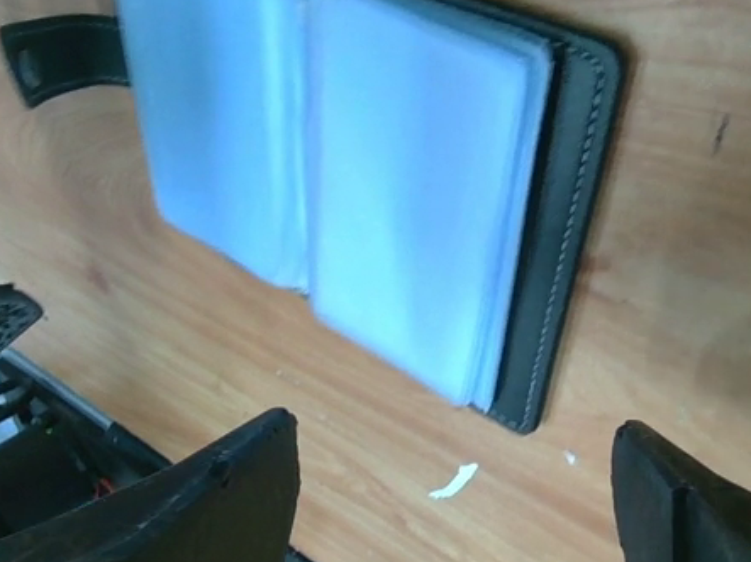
1. Measuring x from the photo's centre, increasing to the left, is the black cover @ (587, 82)'s horizontal error positive or negative?
negative
2. If you kept only the pixel columns with index below width / 2, would the part of the black cover @ (587, 82) still be visible?
no
